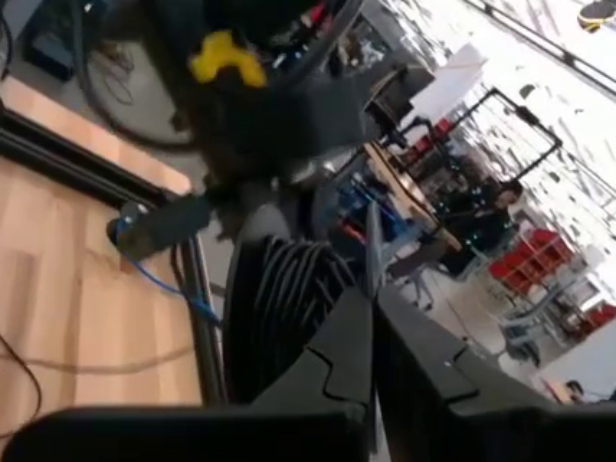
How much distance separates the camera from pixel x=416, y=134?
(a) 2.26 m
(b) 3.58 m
b

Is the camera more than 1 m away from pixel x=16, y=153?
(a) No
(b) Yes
a

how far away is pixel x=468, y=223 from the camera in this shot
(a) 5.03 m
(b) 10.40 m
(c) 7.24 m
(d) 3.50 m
d

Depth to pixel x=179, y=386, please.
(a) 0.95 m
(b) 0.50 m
b

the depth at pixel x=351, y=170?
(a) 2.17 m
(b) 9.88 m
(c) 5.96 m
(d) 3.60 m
d

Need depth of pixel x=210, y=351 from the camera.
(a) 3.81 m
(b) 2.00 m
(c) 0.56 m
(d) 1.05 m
c

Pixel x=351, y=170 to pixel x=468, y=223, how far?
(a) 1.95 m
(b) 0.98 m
b

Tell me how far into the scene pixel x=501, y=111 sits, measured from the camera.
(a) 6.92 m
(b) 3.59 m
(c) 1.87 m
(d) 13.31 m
b

